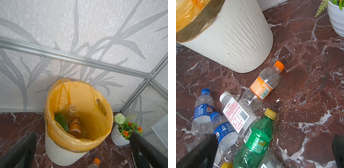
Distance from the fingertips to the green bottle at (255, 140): 20.7 cm.
